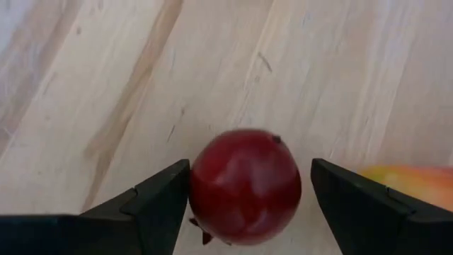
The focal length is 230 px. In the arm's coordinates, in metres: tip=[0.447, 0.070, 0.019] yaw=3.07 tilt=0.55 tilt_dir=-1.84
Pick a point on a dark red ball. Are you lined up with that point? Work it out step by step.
Dark red ball: pixel (245, 185)
Where the gripper would land: (250, 167)
Error right in the image ≈ -0.006 m
Error up in the image ≈ -0.007 m
Image right, in the arm's axes = (cos(yaw), sin(yaw)) = (cos(3.07), sin(3.07)) = (-0.997, 0.072)
Image up, in the arm's axes = (-sin(yaw), cos(yaw)) = (-0.072, -0.997)
Move = error right × image right + error up × image up = -0.006 × (-0.997, 0.072) + (-0.007) × (-0.072, -0.997) = (0.006, 0.007) m
Goal = tip + move = (0.447, 0.070) + (0.006, 0.007) = (0.453, 0.077) m
Distance to move = √(0.006² + 0.007²) = 0.009 m
Lined up (within 0.02 m)? 0.009 < 0.02, so yes
